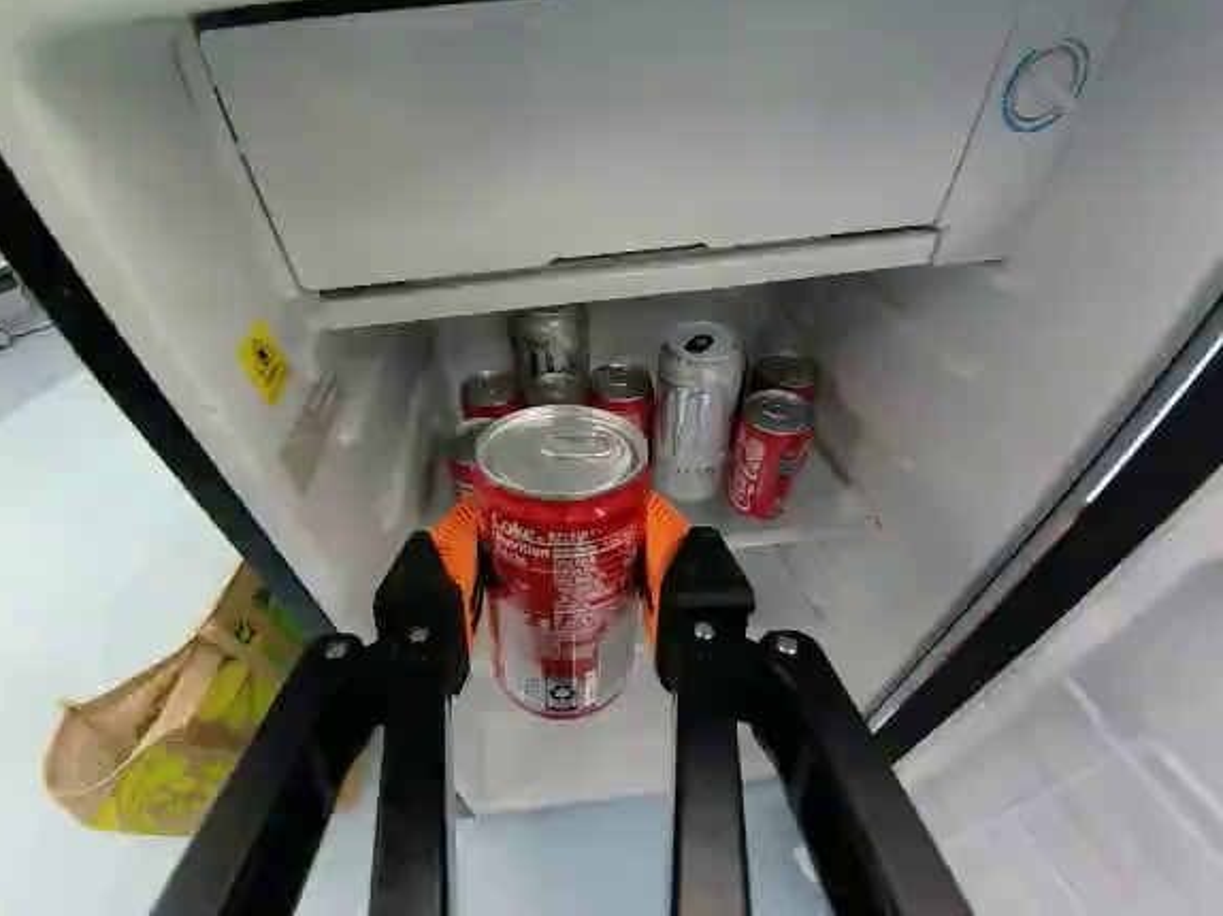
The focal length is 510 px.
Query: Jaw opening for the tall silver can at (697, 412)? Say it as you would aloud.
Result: Six centimetres
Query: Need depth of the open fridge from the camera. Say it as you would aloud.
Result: Twenty-one centimetres
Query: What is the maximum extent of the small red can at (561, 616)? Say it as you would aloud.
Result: Eleven centimetres
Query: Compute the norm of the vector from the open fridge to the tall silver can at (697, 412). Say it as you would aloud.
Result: Twenty-three centimetres
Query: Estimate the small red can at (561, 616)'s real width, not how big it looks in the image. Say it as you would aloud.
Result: Four centimetres
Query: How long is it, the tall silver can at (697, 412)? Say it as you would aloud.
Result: Sixteen centimetres
